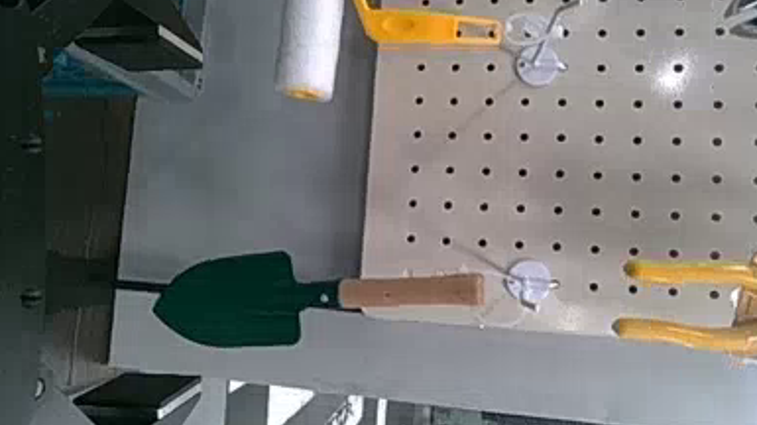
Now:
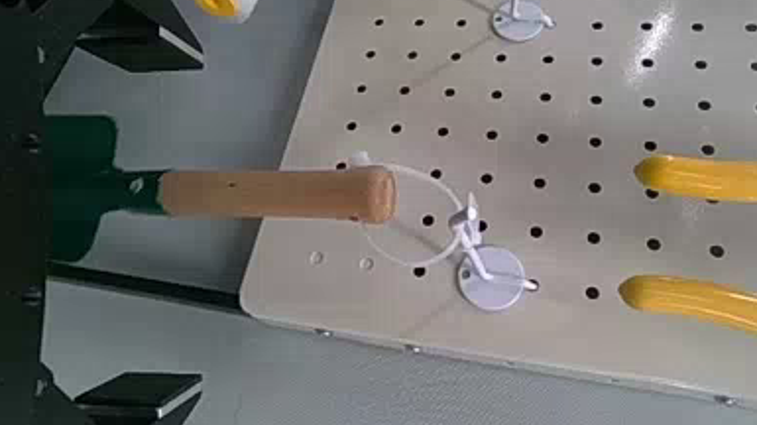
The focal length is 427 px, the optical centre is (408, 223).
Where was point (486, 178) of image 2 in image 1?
[520, 208]
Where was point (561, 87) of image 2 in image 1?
[573, 128]
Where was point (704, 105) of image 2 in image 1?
[677, 140]
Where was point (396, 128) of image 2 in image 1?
[449, 170]
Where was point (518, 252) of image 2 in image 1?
[546, 262]
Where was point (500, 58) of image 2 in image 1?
[524, 101]
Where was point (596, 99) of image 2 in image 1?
[599, 138]
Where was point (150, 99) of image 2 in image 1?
[228, 135]
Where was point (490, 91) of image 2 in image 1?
[519, 134]
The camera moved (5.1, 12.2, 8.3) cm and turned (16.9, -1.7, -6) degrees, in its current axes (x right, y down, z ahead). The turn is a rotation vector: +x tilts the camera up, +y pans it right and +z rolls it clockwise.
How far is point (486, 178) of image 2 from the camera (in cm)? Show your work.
In image 1: (520, 208)
Lens distortion: small
Corrected for the turn = (520, 208) rotated by (-16.9, 1.7, 6) degrees = (532, 350)
Shift in y = 350 - 178 = 172 px
Pixels from centre = 350 - 223 = 127 px
Depth = (focal length * move down - pixels from centre * move ahead) / shift = (427 * 12.2 - 127 * 8.3) / 172 = (5209.4 - 1054.1) / 172 = 4155.3 / 172 = 24.2 cm
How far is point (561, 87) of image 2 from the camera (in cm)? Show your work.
In image 1: (573, 128)
Lens distortion: small
Corrected for the turn = (573, 128) rotated by (-16.9, 1.7, 6) degrees = (588, 273)
Shift in y = 273 - 87 = 186 px
Pixels from centre = 273 - 223 = 50 px
Depth = (focal length * move down - pixels from centre * move ahead) / shift = (427 * 12.2 - 50 * 8.3) / 186 = (5209.4 - 415) / 186 = 4794.4 / 186 = 25.8 cm
